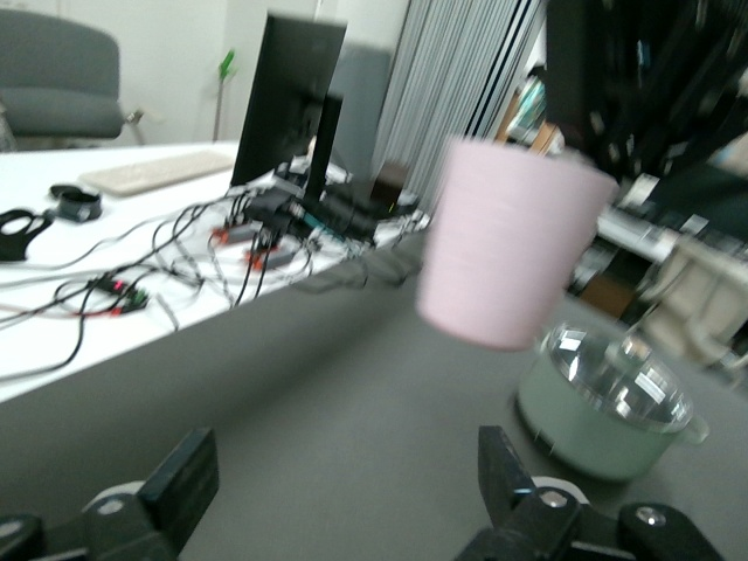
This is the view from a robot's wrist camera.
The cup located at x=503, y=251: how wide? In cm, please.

approx. 7.8 cm

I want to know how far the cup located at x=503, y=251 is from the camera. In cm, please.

approx. 22.1 cm

